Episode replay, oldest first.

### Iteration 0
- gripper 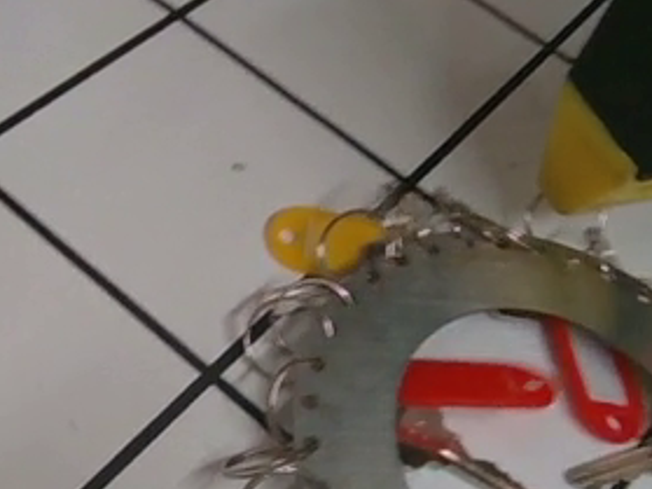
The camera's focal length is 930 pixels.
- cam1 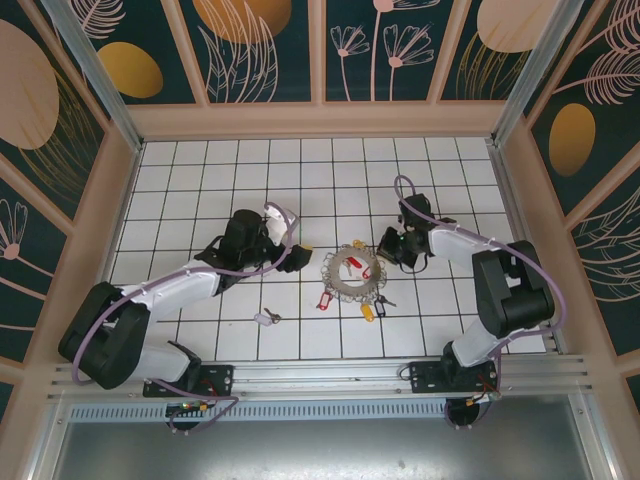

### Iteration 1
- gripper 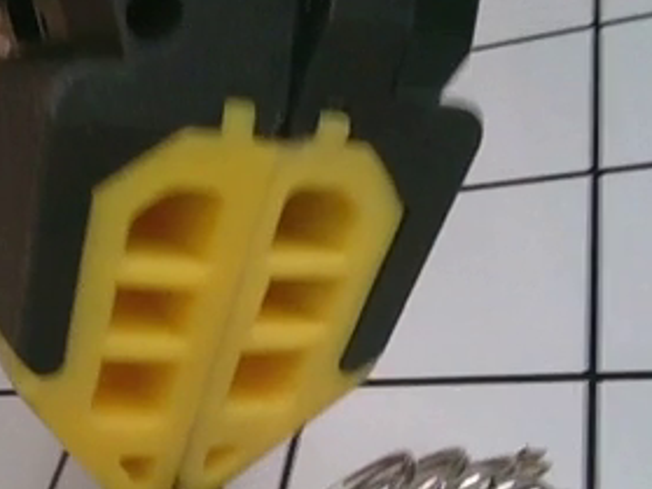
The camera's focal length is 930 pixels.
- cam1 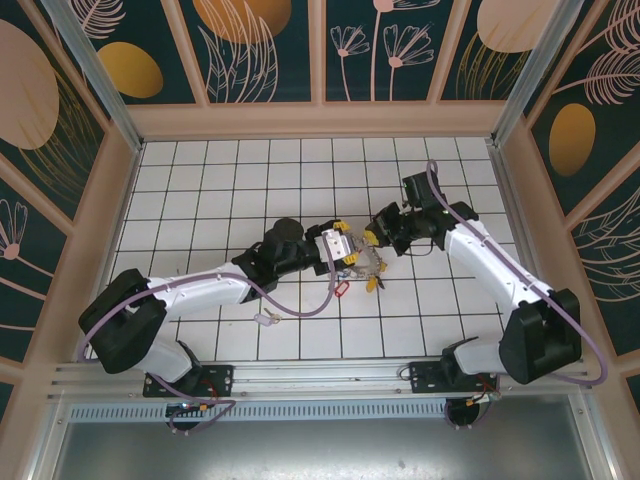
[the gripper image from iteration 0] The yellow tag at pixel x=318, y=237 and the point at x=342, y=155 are 1.4 in apart.
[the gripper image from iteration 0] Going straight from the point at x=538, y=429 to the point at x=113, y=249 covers 5.0 in.
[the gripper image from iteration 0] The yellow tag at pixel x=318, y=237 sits 11.1 in from the camera.
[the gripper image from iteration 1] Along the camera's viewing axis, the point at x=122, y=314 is 4.3 in out.
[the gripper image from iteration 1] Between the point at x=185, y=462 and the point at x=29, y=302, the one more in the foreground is the point at x=29, y=302.
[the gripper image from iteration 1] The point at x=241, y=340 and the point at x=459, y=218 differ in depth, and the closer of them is the point at x=241, y=340.
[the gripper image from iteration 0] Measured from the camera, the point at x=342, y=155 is 12.0 in away.
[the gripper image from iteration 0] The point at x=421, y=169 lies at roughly 12.3 in from the camera.
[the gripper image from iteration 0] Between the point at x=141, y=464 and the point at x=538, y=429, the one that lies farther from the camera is the point at x=538, y=429.
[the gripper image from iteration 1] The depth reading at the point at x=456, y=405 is 12.9 in.
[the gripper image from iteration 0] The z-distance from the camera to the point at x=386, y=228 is 11.5 in.
